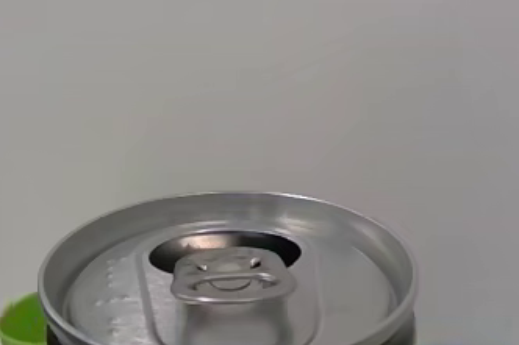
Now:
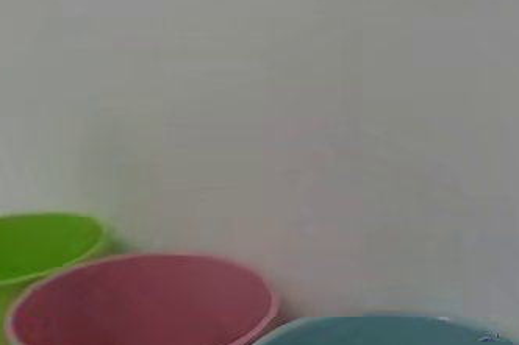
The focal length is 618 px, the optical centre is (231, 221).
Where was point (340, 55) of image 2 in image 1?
[375, 140]
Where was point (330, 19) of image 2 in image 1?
[365, 111]
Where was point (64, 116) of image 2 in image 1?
[127, 194]
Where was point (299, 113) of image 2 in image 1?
[342, 189]
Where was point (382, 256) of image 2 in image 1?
[423, 309]
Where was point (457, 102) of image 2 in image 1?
[479, 177]
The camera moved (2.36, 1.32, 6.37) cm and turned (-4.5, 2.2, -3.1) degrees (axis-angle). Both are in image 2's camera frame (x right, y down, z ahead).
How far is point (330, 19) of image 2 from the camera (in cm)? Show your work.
Match in image 1: (365, 111)
Lens distortion: small
Without the rotation = (365, 111) rotated by (4.5, -2.2, 3.1) degrees = (349, 68)
Parallax in y = 68 - 19 = 49 px
Pixels from centre = 68 - 221 = -153 px
Depth = (focal length · move down - pixels from centre · move ahead) / parallax = (618 · 1.32 - (-153) · 6.37) / 49 = (815.76 - (-974.61)) / 49 = 1790.37 / 49 = 36.5 cm
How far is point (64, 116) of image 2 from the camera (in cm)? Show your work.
Match in image 1: (127, 194)
Lens distortion: small
Without the rotation = (127, 194) rotated by (4.5, -2.2, 3.1) degrees = (105, 138)
Parallax in x = 105 - 64 = 41 px
Pixels from centre = 105 - 231 = -126 px
Depth = (focal length · move right - pixels from centre · move ahead) / parallax = (618 · 2.36 - (-126) · 6.37) / 41 = (1458.48 - (-802.62)) / 41 = 2261.1 / 41 = 55.1 cm
